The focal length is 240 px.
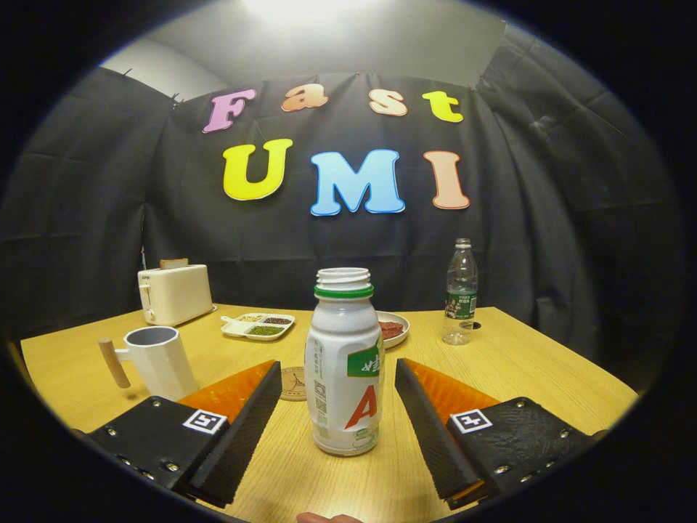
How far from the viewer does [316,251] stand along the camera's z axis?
0.834 metres

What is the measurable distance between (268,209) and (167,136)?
0.925 meters

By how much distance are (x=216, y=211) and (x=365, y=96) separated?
2.853 ft

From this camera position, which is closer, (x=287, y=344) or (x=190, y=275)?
(x=287, y=344)

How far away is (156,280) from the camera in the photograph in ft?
1.504

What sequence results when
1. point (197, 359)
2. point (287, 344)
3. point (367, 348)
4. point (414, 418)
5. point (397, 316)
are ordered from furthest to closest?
point (397, 316)
point (287, 344)
point (197, 359)
point (367, 348)
point (414, 418)

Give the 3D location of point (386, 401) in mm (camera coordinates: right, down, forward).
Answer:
(49, 196, 243)

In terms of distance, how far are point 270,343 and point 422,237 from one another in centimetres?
64.4

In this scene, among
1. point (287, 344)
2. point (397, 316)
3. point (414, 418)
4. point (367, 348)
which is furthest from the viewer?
point (397, 316)

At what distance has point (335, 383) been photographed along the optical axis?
13.4 centimetres

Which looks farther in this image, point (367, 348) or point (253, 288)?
point (253, 288)

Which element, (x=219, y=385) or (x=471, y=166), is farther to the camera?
(x=471, y=166)

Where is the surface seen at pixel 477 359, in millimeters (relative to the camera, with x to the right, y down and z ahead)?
(225, 190, 335)

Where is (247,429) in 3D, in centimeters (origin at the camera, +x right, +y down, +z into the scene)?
(-4.3, 8.3, 7.0)

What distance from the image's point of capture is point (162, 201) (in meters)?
0.847

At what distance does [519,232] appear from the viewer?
74.2cm

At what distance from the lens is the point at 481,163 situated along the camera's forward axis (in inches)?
31.24

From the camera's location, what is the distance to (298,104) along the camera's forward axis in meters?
0.824

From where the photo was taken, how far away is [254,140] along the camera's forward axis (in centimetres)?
83.5

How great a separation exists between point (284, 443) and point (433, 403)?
0.178m

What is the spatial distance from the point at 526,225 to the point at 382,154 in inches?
25.27

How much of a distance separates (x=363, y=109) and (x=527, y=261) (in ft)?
3.178

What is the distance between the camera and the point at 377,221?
2.705 ft
